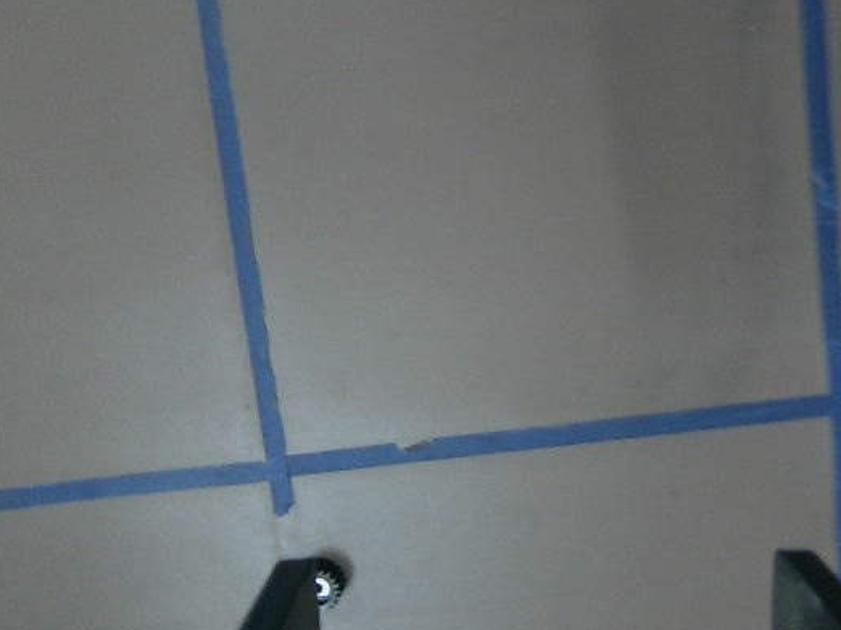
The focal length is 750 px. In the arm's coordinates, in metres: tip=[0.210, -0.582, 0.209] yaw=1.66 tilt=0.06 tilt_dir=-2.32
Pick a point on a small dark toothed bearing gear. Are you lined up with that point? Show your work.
Small dark toothed bearing gear: at (329, 576)
Where the gripper would land: (529, 396)
Offset right in the image ≈ -0.101 m
Offset up in the image ≈ -0.090 m
Image right, in the arm's axes = (cos(yaw), sin(yaw)) = (cos(1.66), sin(1.66)) = (-0.089, 0.996)
Image up, in the arm's axes = (-sin(yaw), cos(yaw)) = (-0.996, -0.089)
Move = offset right × image right + offset up × image up = -0.101 × (-0.089, 0.996) + (-0.090) × (-0.996, -0.089) = (0.099, -0.093) m
Goal = tip + move = (0.210, -0.582) + (0.099, -0.093) = (0.309, -0.675) m
Length of the move = √(0.099² + (-0.093)²) = 0.136 m
Lined up (within 0.02 m)? 0.136 ≥ 0.02, so no
